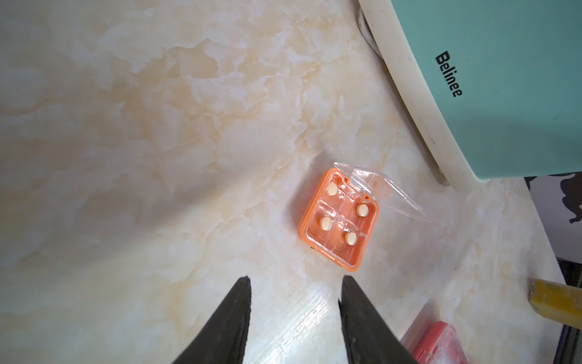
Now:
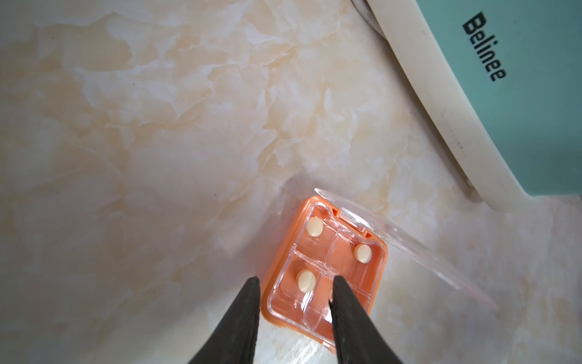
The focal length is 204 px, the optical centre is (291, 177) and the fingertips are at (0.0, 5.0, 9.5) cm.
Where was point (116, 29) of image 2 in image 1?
[209, 50]
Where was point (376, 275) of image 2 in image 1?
[371, 224]
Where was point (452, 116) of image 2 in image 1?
[427, 120]
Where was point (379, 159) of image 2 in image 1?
[375, 148]
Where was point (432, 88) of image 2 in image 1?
[414, 99]
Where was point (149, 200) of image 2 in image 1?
[231, 164]
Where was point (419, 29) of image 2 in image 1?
[407, 57]
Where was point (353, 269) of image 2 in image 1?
[355, 220]
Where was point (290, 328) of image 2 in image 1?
[316, 249]
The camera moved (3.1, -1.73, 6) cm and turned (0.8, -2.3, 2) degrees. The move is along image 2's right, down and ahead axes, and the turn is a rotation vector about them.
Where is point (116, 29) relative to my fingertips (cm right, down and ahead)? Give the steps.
Same point in image 1: (209, 50)
Lens distortion: small
Corrected for the turn = (209, 50) rotated by (-0.8, 2.3, -2) degrees = (215, 59)
Shift in x = 215 − 116 = 99 px
Pixels from centre = 215 − 291 = -76 px
Depth = (focal length × move right − pixels from centre × move ahead) ÷ shift = (204 × 3.1 − (-76) × 6) ÷ 99 = (632.4 − (-456)) ÷ 99 = 1088.4 ÷ 99 = 11.0 cm
Right of the camera ≈ -9.5 cm
Down from the camera ≈ -7.5 cm
From the fingertips = (right, down, depth) − fingertips = (-9.5, -7.5, 11.0) − (0.0, 5.0, 9.5) = (-9.5, -12.5, 1.5) cm
Would the fingertips close on that exact spot? no
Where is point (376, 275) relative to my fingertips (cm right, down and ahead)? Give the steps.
Same point in image 1: (371, 224)
Lens distortion: small
Corrected for the turn = (371, 224) rotated by (-0.8, 2.3, -2) degrees = (383, 225)
Shift in y = 225 − 275 = -50 px
Pixels from centre = 225 − 177 = 48 px
Depth = (focal length × move down − pixels from centre × move ahead) ÷ shift = (204 × (-1.73) − 48 × 6) ÷ (-50) = (-352.92 − 288) ÷ (-50) = -640.92 ÷ (-50) = 12.8 cm
Right of the camera ≈ 5.3 cm
Down from the camera ≈ 5.8 cm
From the fingertips = (right, down, depth) − fingertips = (5.3, 5.8, 12.8) − (0.0, 5.0, 9.5) = (5.3, 0.8, 3.3) cm
Would the fingertips close on that exact spot? no
